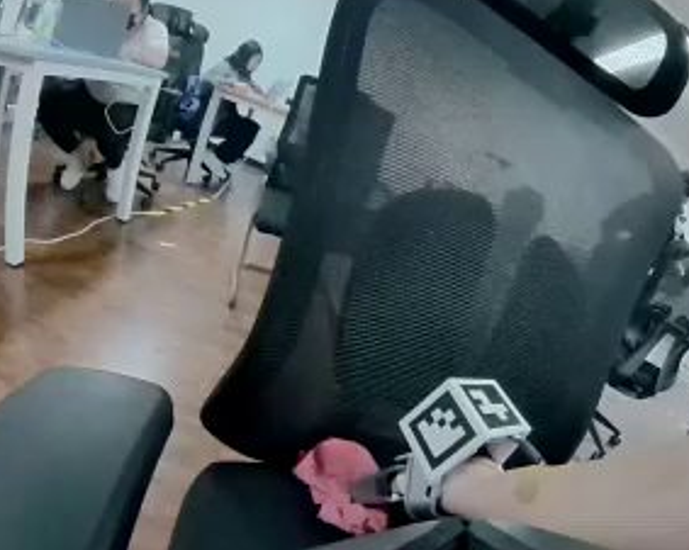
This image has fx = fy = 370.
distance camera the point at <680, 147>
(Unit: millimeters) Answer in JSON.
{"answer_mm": 2939}

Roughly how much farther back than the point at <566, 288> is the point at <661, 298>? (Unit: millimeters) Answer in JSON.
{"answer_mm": 687}

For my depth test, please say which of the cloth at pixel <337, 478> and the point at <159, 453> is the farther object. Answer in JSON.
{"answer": "cloth at pixel <337, 478>"}

